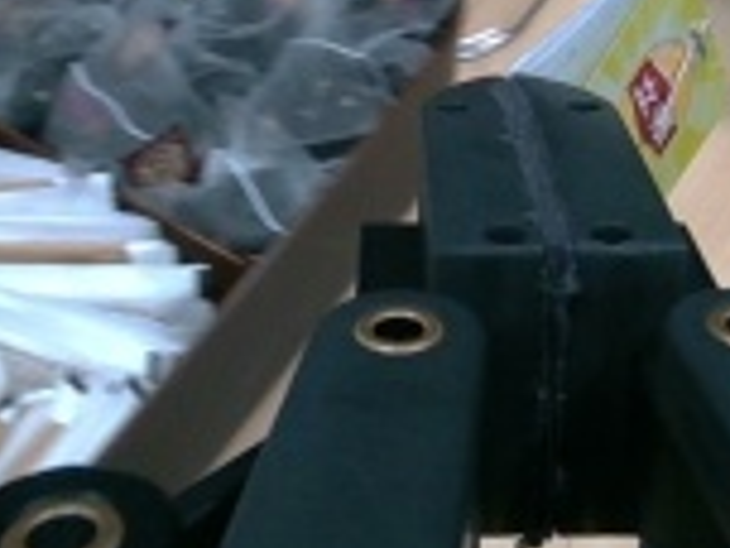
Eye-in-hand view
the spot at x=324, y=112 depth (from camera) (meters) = 0.284
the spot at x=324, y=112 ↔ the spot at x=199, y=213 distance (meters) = 0.044
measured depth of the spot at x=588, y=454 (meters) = 0.092
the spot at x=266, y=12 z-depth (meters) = 0.305
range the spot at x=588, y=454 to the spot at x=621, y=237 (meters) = 0.019
